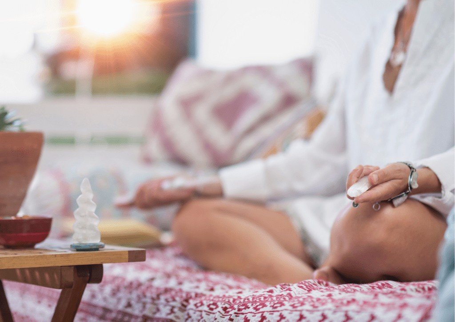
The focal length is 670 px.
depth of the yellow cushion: 150 cm
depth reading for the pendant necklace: 123 cm
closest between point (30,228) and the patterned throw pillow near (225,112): point (30,228)
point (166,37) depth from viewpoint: 235 cm
